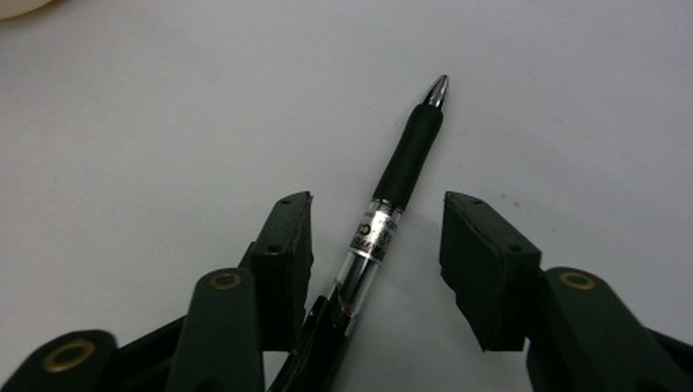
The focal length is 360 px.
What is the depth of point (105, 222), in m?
0.13
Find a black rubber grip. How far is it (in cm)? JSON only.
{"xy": [397, 182], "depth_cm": 12.0}
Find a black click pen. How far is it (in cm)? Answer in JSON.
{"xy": [309, 369], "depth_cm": 9.0}
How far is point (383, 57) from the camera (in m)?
0.14
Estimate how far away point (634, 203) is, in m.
0.12
